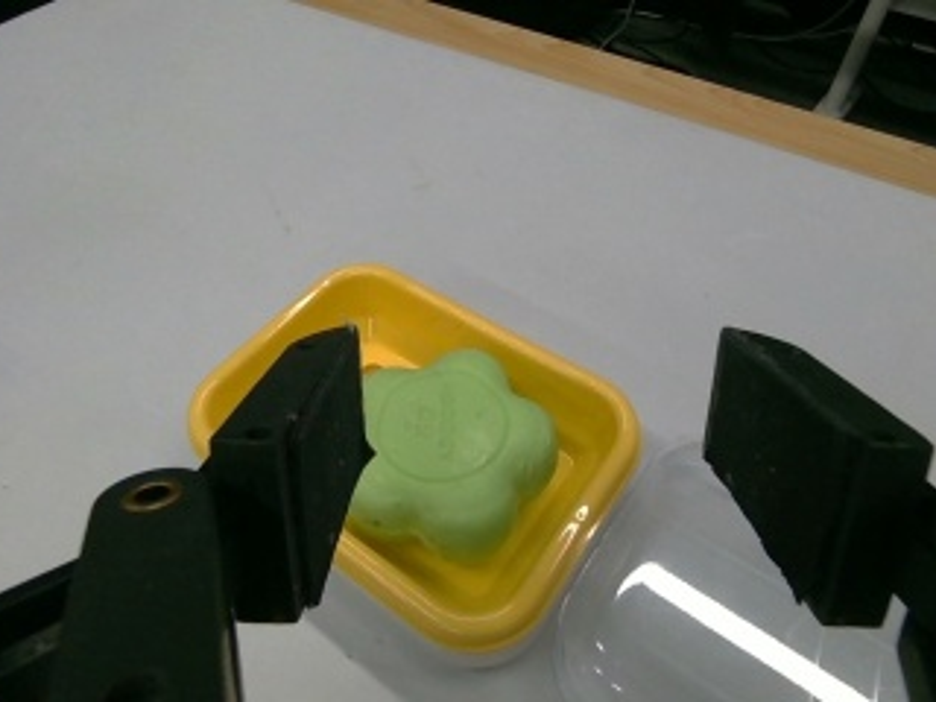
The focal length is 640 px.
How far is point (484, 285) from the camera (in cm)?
28.1
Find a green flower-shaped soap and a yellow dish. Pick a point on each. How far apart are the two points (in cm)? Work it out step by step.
Green flower-shaped soap: pixel (463, 437), depth ≈ 18.1 cm
Yellow dish: pixel (475, 606), depth ≈ 17.0 cm
Difference across the image ≈ 4.4 cm
Depth difference = 18.1 - 17.0 = 1.1 cm
Total distance = √(difference across the image² + depth difference²) = √(4.4² + 1.1²) = 4.5 cm
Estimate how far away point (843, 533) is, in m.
0.072
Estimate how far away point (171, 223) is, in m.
0.313
